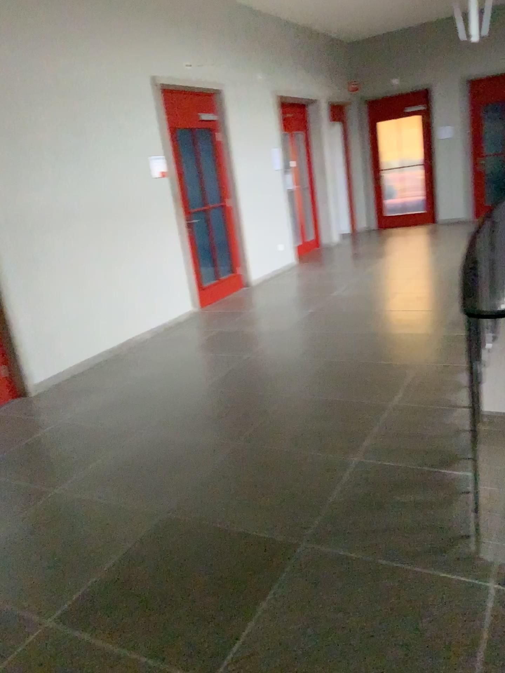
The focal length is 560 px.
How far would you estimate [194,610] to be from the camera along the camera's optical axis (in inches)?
75.8

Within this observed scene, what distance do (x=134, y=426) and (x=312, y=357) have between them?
1.48m

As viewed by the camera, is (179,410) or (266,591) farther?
(179,410)

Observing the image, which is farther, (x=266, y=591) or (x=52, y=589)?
(x=52, y=589)

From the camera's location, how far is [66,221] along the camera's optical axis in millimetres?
4727

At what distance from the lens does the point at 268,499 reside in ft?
8.25

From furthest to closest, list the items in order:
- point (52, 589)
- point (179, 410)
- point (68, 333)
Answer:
point (68, 333), point (179, 410), point (52, 589)

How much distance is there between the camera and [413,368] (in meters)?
3.78

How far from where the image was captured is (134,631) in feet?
6.13

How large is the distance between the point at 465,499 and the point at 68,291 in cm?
360

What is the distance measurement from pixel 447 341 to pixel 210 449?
209 cm

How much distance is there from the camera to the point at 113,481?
113 inches

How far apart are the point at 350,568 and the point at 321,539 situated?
20 centimetres

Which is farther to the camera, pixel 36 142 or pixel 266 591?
pixel 36 142

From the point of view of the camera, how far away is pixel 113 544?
2350mm

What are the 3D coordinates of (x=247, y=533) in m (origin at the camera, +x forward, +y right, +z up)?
(2.30, -0.02, -0.84)

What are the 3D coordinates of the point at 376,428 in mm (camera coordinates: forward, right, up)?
(3025, 675, -537)

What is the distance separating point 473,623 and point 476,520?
0.53 m

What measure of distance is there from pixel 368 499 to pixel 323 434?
68cm

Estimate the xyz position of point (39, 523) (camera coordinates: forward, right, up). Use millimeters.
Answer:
(2582, -977, -896)

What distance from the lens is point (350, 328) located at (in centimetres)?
485

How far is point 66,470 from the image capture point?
3051 millimetres

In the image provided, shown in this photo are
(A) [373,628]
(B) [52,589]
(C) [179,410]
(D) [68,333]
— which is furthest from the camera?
(D) [68,333]
